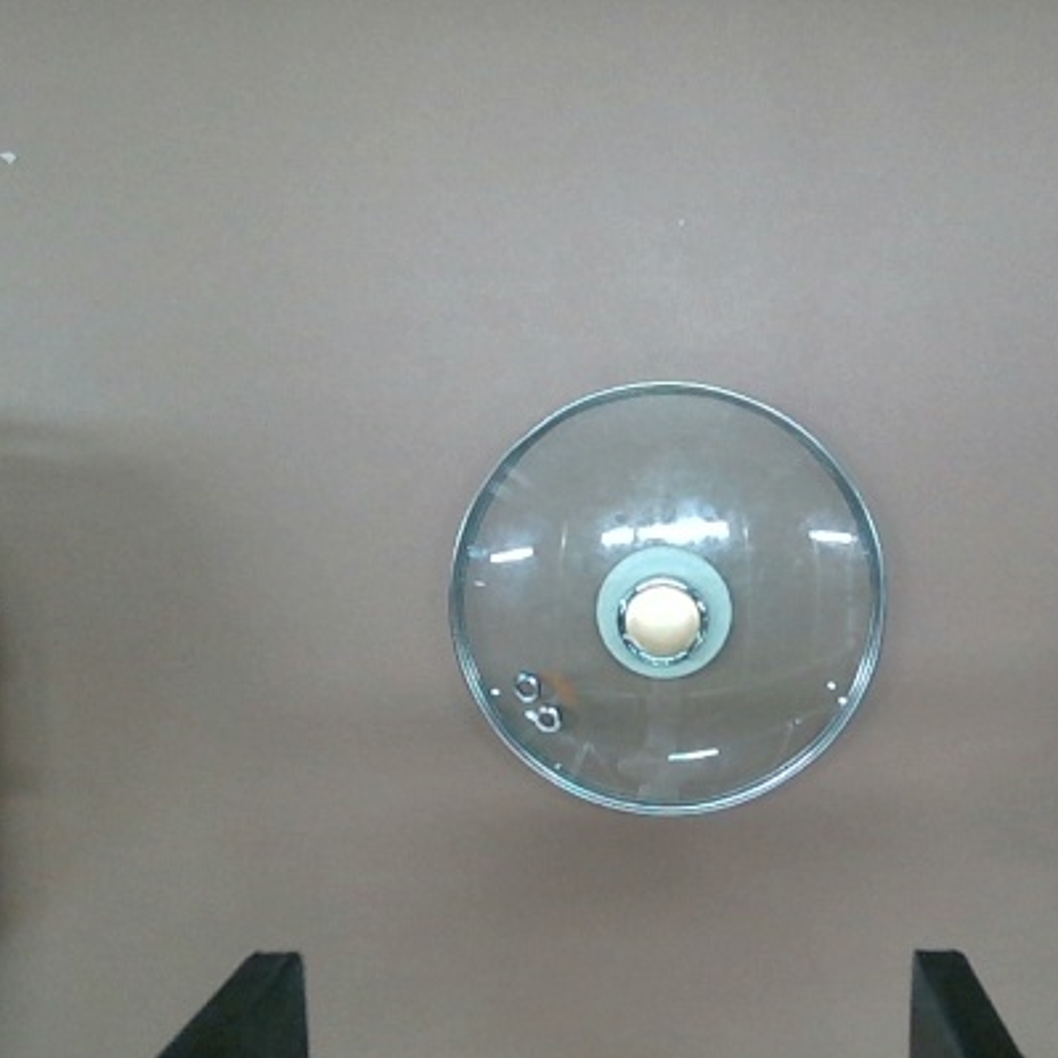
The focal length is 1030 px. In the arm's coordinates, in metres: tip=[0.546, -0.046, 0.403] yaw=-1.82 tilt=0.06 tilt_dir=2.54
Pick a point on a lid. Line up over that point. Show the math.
Lid: pixel (672, 587)
Where the gripper would land: (669, 614)
Gap right in the picture ≈ 0.001 m
Gap up in the picture ≈ 0.013 m
Picture right, in the arm's axes = (cos(yaw), sin(yaw)) = (cos(-1.82), sin(-1.82)) = (-0.247, -0.969)
Picture up, in the arm's axes = (-sin(yaw), cos(yaw)) = (0.969, -0.247)
Move = gap right × picture right + gap up × picture up = 0.001 × (-0.247, -0.969) + 0.013 × (0.969, -0.247) = (0.012, -0.004) m
Target = tip + move = (0.546, -0.046) + (0.012, -0.004) = (0.558, -0.050) m
Length of the move = √(0.012² + (-0.004)²) = 0.013 m
Lined up to begin with (within 0.02 m)? 0.013 < 0.02, so yes
